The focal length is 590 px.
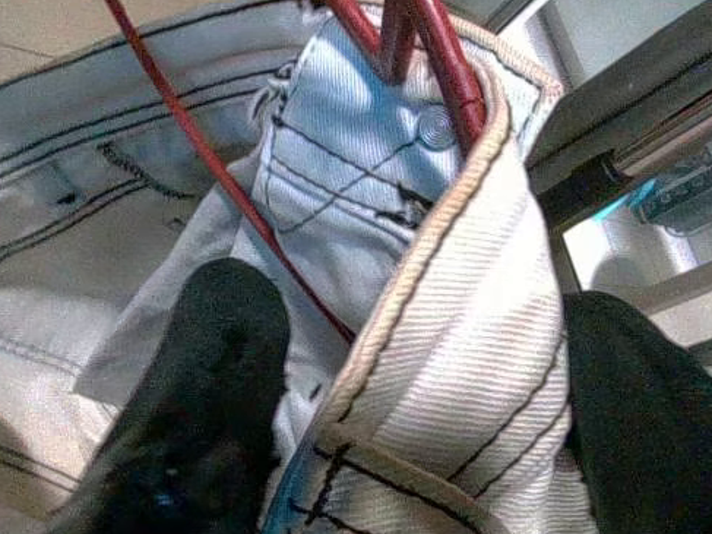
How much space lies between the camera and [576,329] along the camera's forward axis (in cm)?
7.9

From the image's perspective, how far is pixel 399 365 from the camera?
6.8cm

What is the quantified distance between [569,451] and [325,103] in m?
0.06

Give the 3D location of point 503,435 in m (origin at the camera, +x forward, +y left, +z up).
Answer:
(0.075, -0.019, -0.021)

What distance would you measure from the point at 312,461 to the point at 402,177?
0.138 feet

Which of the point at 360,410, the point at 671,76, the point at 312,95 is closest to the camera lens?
the point at 360,410

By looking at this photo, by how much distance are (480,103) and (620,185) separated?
0.37 meters

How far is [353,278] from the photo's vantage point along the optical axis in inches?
3.85

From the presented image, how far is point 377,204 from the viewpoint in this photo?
3.57 inches

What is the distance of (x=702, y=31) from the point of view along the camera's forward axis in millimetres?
940

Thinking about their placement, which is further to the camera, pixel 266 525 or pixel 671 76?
pixel 671 76

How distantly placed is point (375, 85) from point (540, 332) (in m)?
0.04

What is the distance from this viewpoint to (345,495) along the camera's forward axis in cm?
7.0

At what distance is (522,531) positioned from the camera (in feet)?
0.26

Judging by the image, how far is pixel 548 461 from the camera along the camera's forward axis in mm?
78

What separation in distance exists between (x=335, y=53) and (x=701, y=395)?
0.227 feet

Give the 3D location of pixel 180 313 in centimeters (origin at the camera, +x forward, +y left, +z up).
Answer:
(7.7, 2.3, -0.6)

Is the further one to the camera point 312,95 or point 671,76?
point 671,76

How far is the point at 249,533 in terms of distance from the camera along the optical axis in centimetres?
6.7

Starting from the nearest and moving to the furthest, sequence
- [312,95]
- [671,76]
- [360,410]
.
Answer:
[360,410]
[312,95]
[671,76]

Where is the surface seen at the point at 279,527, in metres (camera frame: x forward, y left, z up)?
(0.071, 0.009, -0.031)
